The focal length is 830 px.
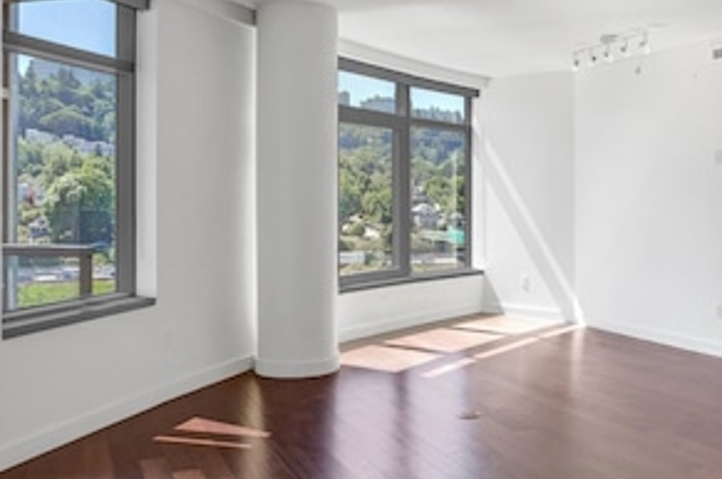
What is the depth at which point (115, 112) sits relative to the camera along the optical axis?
5.59 metres

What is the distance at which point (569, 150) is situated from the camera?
8629 millimetres

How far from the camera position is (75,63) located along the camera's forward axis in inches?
205

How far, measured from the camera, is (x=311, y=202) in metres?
6.41

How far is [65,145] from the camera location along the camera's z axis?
5.23 metres

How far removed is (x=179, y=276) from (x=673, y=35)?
440 cm

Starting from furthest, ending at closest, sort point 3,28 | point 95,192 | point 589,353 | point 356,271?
point 356,271, point 589,353, point 95,192, point 3,28

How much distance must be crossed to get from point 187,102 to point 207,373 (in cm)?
192

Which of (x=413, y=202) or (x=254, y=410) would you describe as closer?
(x=254, y=410)

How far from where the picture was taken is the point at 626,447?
4.38 m

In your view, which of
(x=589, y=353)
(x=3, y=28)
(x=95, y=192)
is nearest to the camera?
(x=3, y=28)

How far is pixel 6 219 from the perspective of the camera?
16.0 feet

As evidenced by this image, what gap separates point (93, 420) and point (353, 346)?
302 centimetres

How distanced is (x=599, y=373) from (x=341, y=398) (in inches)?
79.2

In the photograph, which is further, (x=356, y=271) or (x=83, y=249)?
(x=356, y=271)

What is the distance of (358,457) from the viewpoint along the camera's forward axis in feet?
14.6

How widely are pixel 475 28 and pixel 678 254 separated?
8.95 ft

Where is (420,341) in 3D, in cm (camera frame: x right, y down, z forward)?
(58, 95, 788)

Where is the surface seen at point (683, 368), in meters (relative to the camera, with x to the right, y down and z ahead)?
(2.55, 1.02, 6.31)

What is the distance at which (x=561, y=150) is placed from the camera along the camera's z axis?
869 cm

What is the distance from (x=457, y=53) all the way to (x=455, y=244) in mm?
2397

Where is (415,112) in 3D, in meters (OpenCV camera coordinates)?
(0.61, -1.37, 8.91)

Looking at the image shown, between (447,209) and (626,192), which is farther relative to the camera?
(447,209)
